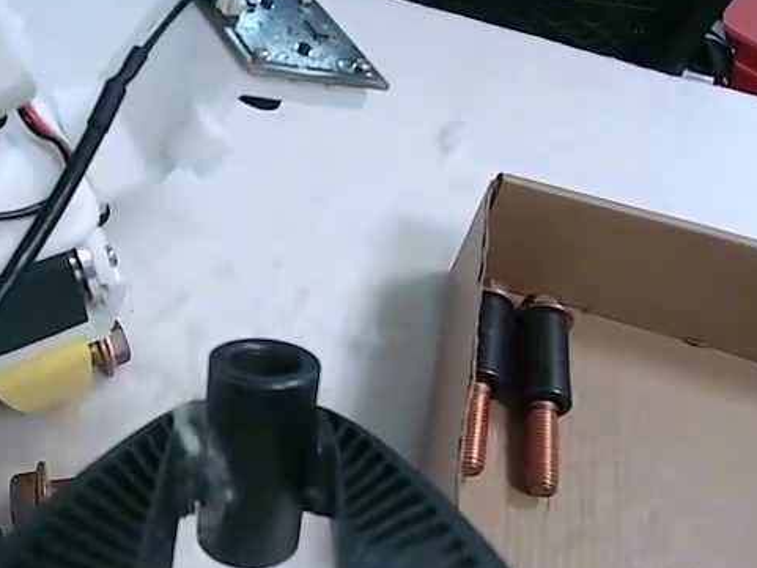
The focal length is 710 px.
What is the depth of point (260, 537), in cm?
12.5
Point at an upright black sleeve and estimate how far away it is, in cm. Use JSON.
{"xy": [260, 453], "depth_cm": 11.9}
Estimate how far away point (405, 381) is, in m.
0.256
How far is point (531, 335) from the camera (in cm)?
25.2
